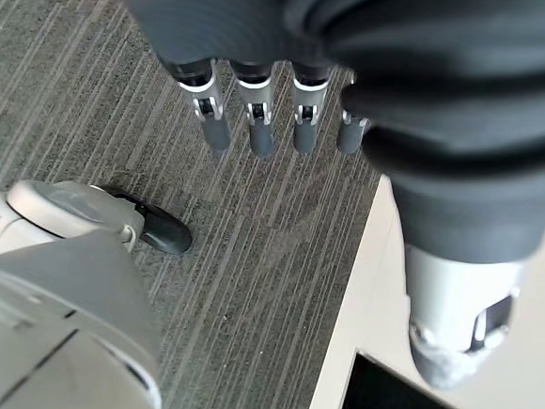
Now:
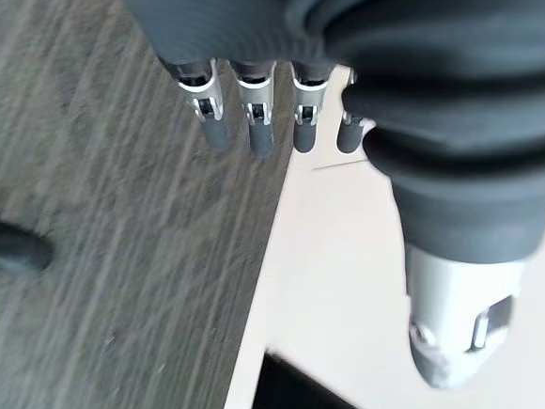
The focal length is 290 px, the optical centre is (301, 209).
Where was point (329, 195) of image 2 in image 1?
hidden
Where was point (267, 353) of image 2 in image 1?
[359, 355]
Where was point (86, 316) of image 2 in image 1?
[210, 295]
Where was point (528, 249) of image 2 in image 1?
on the gripper
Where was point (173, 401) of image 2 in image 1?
[268, 386]
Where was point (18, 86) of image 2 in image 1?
[179, 110]
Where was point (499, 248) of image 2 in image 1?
on the gripper
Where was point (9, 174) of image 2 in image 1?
[169, 175]
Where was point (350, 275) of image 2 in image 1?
hidden
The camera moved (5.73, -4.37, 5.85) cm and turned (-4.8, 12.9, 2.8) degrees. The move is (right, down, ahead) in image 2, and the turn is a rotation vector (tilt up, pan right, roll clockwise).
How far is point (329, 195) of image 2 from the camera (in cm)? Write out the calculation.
Same point in image 1: hidden, so can't triangulate
Depth ≈ 63.3 cm
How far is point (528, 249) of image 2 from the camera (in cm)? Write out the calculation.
Same point in image 1: it moves with the camera, so can't triangulate
Depth ≈ 5.2 cm
